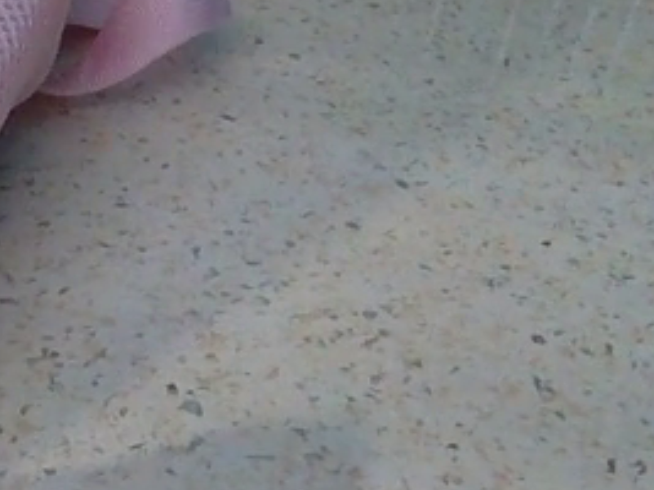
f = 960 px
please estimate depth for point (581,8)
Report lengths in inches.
Point (581,8) sits about 15.7 inches away.
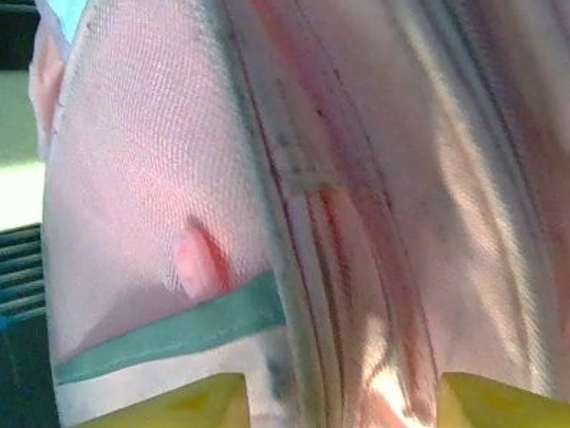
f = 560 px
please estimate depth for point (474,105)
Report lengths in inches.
Point (474,105) sits about 4.4 inches away.
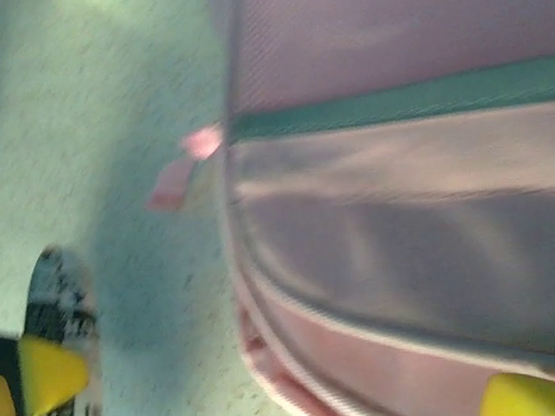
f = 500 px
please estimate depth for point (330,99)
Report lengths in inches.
Point (330,99) sits about 5.4 inches away.
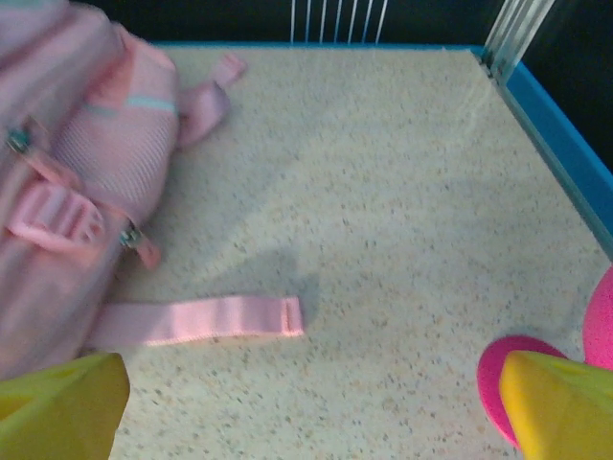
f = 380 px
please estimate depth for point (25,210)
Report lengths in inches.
Point (25,210) sits about 7.2 inches away.
